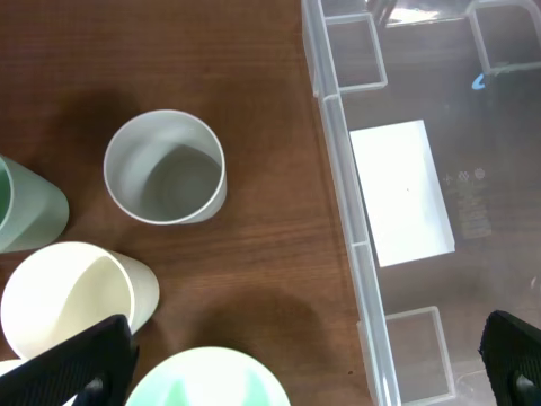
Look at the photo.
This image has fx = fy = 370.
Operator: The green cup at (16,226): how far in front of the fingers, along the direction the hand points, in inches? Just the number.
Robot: 5.3
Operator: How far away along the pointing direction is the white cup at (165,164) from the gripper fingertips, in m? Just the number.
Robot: 0.218
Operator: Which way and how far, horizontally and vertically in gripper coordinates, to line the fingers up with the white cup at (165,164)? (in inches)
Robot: left: 4.8; down: 1.3
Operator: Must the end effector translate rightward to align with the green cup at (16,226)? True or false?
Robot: False.
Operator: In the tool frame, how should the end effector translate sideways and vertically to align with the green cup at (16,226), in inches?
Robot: left: 7.6; down: 1.8
